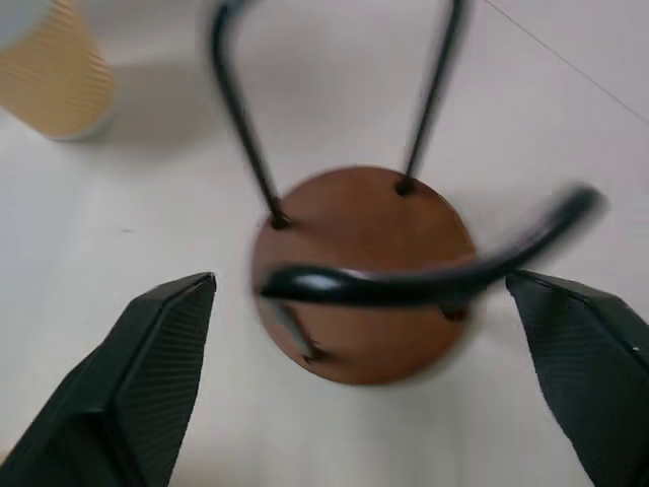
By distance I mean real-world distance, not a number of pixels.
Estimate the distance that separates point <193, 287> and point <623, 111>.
The distance of point <193, 287> from point <623, 111> is about 26.4 cm.
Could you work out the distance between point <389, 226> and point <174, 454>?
In the real scene, point <389, 226> and point <174, 454> are separated by 15.0 cm, point to point.
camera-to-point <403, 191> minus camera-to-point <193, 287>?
The difference in camera distance, point <403, 191> minus point <193, 287>, is 11.9 cm.
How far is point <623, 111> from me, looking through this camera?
From the lens, point <623, 111> is about 23.0 cm away.
